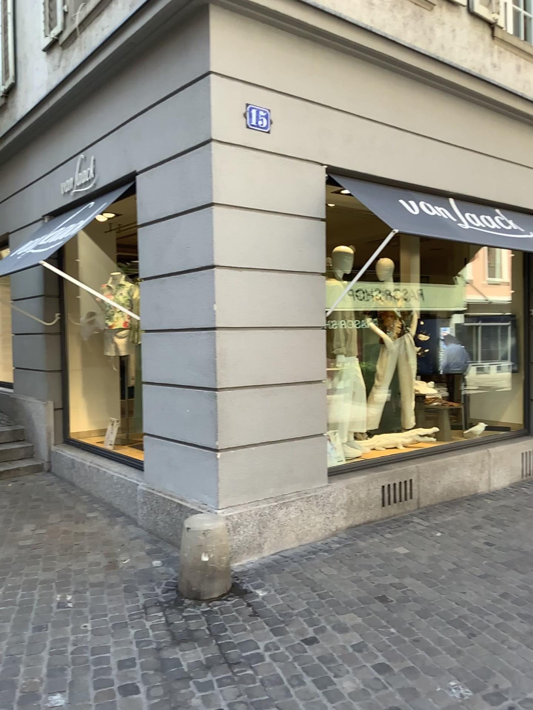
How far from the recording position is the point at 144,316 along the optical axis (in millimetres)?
4617

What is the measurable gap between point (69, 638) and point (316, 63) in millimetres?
4076

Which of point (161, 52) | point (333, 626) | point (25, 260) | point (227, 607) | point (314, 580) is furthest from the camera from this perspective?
point (25, 260)

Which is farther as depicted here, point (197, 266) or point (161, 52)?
point (161, 52)

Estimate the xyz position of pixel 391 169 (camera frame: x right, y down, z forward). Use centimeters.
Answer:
(99, -146, 471)

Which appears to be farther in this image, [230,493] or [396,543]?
[396,543]

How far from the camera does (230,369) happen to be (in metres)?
3.96

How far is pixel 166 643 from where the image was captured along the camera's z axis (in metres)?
3.01

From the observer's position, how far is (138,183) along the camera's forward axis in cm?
461

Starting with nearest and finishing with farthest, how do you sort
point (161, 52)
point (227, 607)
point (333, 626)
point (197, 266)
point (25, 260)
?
point (333, 626), point (227, 607), point (197, 266), point (161, 52), point (25, 260)

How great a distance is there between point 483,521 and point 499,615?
5.22 ft

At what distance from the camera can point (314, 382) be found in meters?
4.41

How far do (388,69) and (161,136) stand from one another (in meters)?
1.94

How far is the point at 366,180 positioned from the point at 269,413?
1973mm

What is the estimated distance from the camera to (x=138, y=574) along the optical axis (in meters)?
3.79

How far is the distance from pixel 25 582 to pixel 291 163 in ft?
10.8

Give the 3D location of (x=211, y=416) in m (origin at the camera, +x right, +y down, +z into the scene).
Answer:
(-0.38, 0.42, 3.94)

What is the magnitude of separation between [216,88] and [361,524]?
3.37m

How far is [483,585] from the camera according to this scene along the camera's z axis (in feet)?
12.1

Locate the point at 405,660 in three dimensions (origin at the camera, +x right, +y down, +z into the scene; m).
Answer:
(0.67, 1.49, 2.86)

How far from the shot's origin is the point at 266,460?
13.7ft

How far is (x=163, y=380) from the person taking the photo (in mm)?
4383

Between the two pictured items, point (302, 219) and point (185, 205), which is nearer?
point (185, 205)
